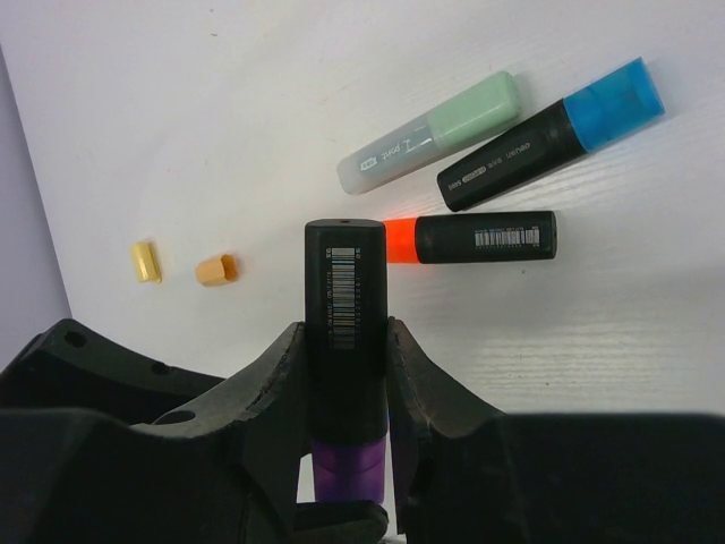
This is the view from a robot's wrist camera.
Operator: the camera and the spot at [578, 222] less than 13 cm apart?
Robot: No.
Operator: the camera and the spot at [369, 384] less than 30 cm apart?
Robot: Yes.
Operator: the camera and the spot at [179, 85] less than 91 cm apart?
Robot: Yes.
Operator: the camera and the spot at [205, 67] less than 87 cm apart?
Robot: Yes.
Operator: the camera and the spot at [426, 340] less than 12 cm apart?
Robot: No.
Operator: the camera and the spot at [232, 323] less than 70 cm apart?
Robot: Yes.
